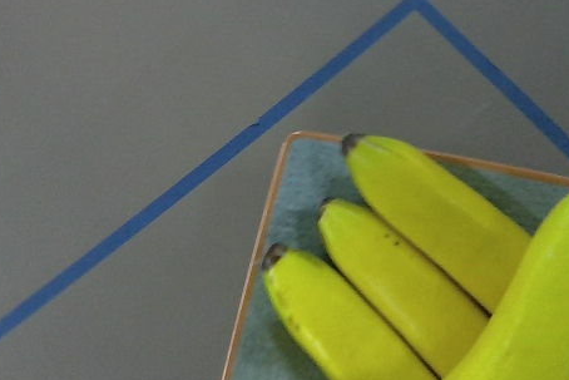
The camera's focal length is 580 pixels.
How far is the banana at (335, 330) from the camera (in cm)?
29.0
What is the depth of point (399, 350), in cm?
28.4
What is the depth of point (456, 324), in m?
0.286
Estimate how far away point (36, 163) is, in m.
0.381
